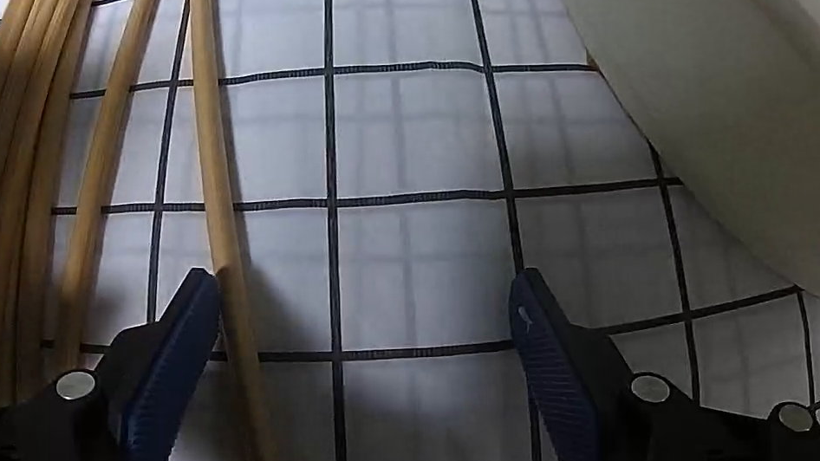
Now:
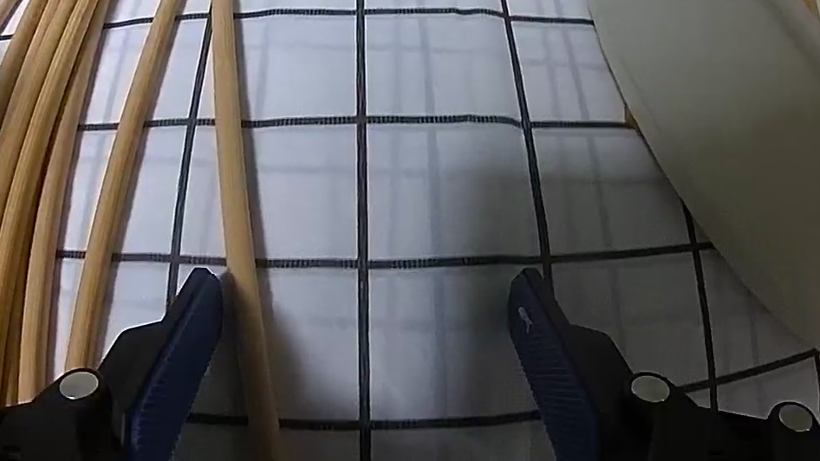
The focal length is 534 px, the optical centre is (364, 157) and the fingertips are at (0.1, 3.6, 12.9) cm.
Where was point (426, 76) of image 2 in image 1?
[390, 29]
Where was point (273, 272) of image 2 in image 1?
[249, 215]
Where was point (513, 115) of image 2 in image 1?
[475, 61]
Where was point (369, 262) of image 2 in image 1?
[338, 201]
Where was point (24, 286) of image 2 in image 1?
[22, 245]
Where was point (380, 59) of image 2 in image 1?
[346, 16]
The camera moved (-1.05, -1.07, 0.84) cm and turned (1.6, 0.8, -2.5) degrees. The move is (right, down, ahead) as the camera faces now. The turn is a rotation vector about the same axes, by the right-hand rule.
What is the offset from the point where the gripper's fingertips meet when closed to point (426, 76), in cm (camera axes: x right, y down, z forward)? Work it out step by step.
Match in image 1: (390, 29)
Lens distortion: small
Without the rotation = (390, 29) rotated by (-1.6, -0.8, 2.5) degrees = (388, 46)
Disparity in x = 388 - 426 = -38 px
Pixels from centre = 388 - 364 = 24 px
Depth = (focal length * move right - pixels from centre * move ahead) / disparity = (534 * (-1.05) - 24 * 0.84) / (-38) = (-560.7 - 20.16) / (-38) = -580.86 / (-38) = 15.3 cm
Right of the camera = (x - centre x) * depth / focal length = (426 - 364) * 15.3 / 534 = 1.8 cm
Down from the camera = (y - centre y) * depth / focal length = (76 - 157) * 15.3 / 534 = -2.3 cm
Offset = (right, down, depth) - fingertips = (1.8, -2.3, 15.3) - (0.1, 3.6, 12.9) = (1.7, -5.9, 2.4) cm
Would closing now pinch that exact spot? no
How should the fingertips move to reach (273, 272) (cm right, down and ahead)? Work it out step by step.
Match in image 1: (249, 215)
Lens distortion: small
Without the rotation = (249, 215) rotated by (-1.6, -0.8, 2.5) degrees = (238, 225)
Disparity in y = 225 - 272 = -47 px
Pixels from centre = 225 - 157 = 68 px
Depth = (focal length * move down - pixels from centre * move ahead) / disparity = (534 * (-1.07) - 68 * 0.84) / (-47) = (-571.38 - 57.12) / (-47) = -628.5 / (-47) = 13.4 cm
Right of the camera = (x - centre x) * depth / focal length = (273 - 364) * 13.4 / 534 = -2.3 cm
Down from the camera = (y - centre y) * depth / focal length = (272 - 157) * 13.4 / 534 = 2.9 cm
Offset = (right, down, depth) - fingertips = (-2.3, 2.9, 13.4) - (0.1, 3.6, 12.9) = (-2.4, -0.7, 0.5) cm
Would closing now pinch that exact spot? maybe
